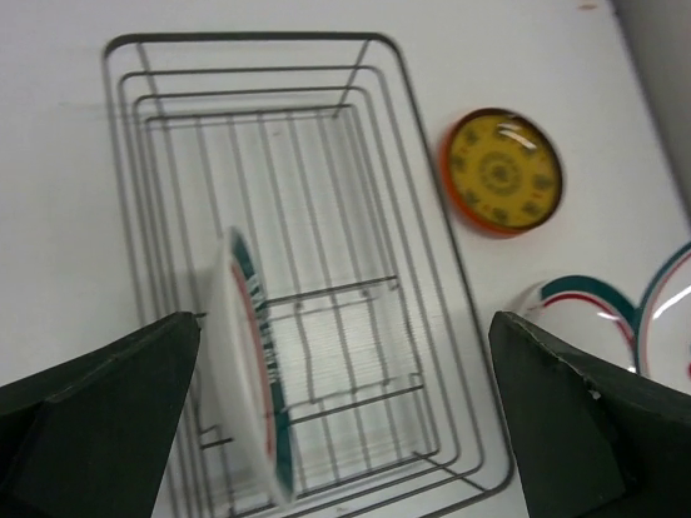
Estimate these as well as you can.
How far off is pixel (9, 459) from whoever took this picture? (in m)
0.072 metres
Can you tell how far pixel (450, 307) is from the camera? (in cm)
50.9 centimetres
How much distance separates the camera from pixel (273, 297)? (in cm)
46.1 centimetres
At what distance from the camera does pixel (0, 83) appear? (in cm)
44.4 centimetres
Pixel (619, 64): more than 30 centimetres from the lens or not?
yes
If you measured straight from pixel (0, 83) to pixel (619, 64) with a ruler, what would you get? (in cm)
74.3 centimetres
